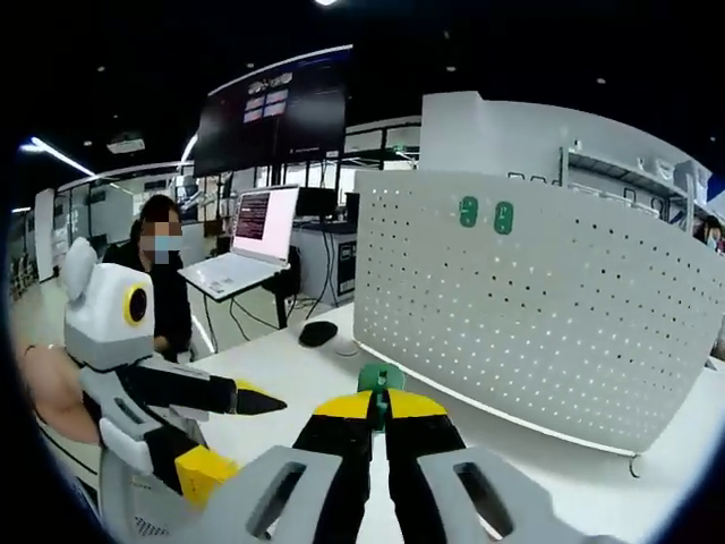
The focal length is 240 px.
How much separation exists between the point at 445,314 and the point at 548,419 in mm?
269

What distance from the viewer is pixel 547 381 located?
0.879ft

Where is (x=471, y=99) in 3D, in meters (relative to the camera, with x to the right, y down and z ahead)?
(1.167, -2.192, 2.156)

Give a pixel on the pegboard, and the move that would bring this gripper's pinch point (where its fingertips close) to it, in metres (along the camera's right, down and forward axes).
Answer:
(544, 306), offset (0.215, -0.017, 0.137)

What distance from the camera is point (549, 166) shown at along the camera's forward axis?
6.099ft

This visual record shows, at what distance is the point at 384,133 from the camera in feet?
11.611

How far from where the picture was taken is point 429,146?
8.628 feet

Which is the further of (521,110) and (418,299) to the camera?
(521,110)

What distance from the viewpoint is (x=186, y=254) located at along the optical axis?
3034mm

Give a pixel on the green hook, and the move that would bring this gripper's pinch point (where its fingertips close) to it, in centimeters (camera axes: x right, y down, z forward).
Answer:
(381, 380), offset (-0.9, -0.1, -0.8)

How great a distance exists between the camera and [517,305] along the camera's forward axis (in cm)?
29.2

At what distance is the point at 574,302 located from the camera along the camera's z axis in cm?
23.4

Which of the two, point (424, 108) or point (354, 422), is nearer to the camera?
point (354, 422)

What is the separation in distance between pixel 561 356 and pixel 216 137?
40.92 inches

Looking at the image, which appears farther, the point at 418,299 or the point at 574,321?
the point at 418,299

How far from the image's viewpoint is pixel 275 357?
1.497ft

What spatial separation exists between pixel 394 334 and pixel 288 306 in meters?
2.031

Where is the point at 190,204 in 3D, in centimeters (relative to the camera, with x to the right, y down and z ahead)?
(-320.4, -126.6, 306.7)
